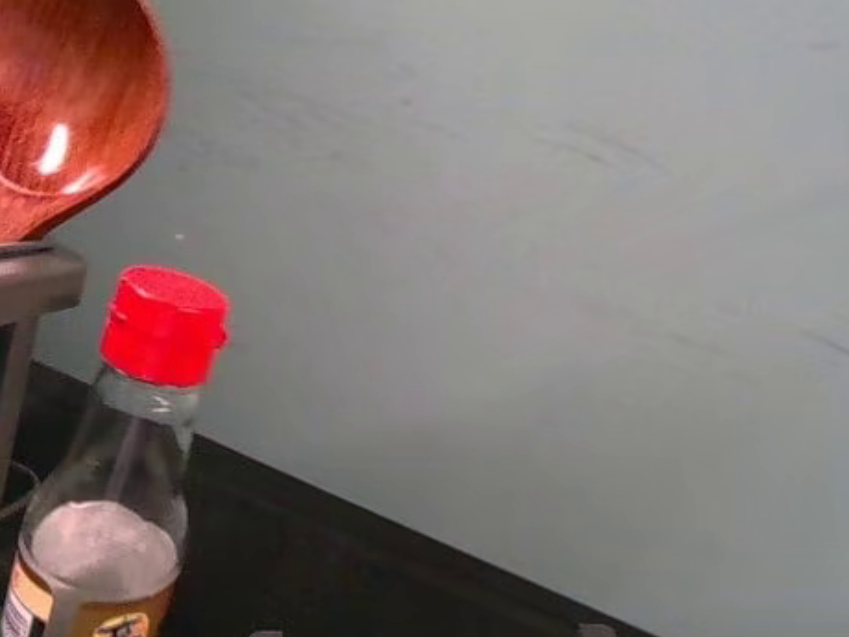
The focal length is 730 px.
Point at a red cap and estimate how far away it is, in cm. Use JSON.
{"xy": [167, 316], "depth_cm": 17.5}
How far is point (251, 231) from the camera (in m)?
0.730
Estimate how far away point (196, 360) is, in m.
0.184
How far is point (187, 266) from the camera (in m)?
0.753
